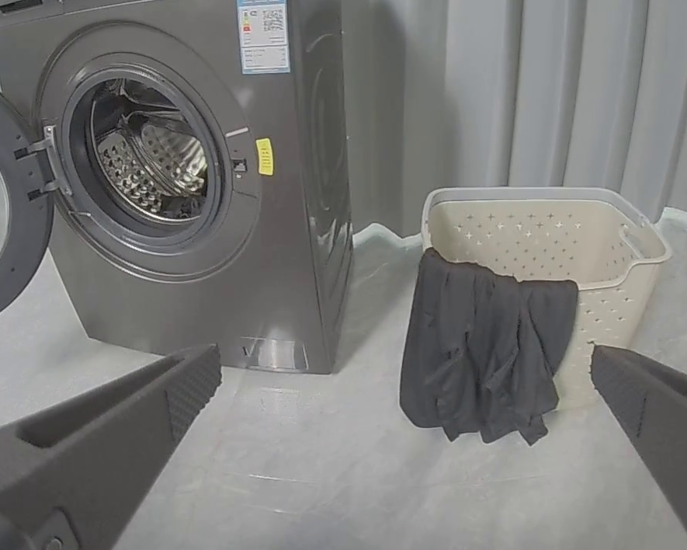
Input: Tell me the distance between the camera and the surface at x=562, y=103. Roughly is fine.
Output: 37 in.
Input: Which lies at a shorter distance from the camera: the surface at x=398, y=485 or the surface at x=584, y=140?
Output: The surface at x=398, y=485.
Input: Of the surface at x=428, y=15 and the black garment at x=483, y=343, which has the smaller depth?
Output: The black garment at x=483, y=343.
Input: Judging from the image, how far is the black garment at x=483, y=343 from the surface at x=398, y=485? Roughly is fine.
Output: 12 in.
